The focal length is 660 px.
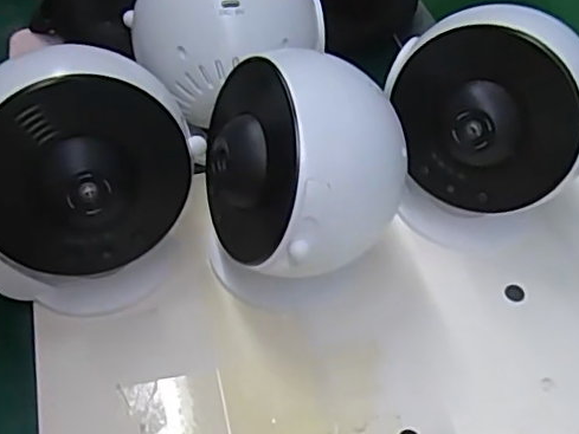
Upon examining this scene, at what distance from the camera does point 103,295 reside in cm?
35.0

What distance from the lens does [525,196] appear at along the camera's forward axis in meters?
0.339

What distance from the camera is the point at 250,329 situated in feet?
1.121

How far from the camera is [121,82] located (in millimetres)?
285

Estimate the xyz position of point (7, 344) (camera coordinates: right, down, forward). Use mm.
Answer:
(-141, 64, 331)

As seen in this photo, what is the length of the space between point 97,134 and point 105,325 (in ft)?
0.342

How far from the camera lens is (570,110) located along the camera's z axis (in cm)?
31.8

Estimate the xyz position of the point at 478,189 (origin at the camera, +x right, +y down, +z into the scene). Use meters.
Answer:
(0.100, -0.014, 0.349)

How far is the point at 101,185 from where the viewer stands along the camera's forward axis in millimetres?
290

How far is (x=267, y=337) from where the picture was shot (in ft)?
1.111

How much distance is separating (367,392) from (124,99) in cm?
17.8

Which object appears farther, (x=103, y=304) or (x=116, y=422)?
(x=103, y=304)

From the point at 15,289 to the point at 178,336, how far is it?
85 millimetres

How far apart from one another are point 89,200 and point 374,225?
130 mm

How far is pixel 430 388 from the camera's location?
327 millimetres

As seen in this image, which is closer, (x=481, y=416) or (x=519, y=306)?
(x=481, y=416)

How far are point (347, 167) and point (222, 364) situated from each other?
0.395 ft

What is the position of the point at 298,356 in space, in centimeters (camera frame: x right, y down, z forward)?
(0.5, 7.0, 33.2)

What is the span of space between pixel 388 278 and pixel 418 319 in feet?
0.088

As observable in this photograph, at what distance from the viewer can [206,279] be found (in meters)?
0.358

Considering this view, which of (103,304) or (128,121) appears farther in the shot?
(103,304)
